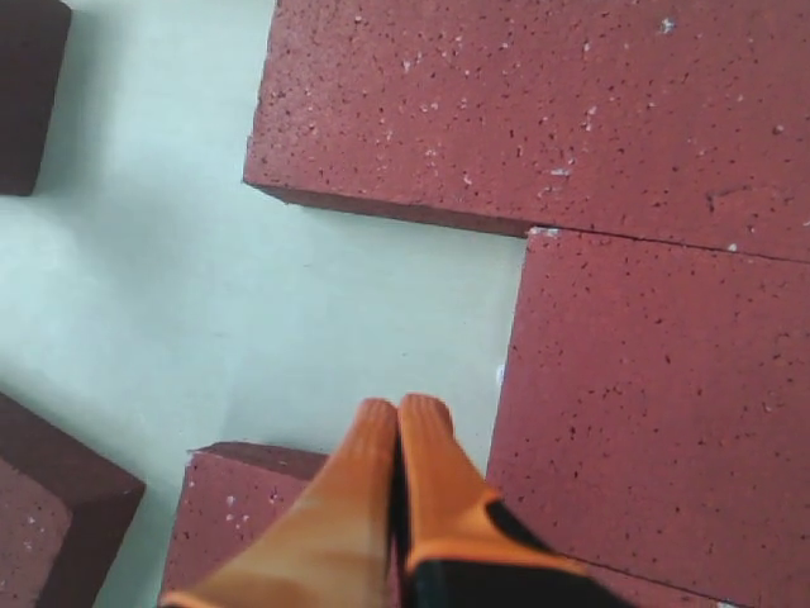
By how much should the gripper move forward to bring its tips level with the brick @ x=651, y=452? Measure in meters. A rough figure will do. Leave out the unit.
0.09

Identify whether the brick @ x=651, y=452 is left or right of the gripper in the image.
right

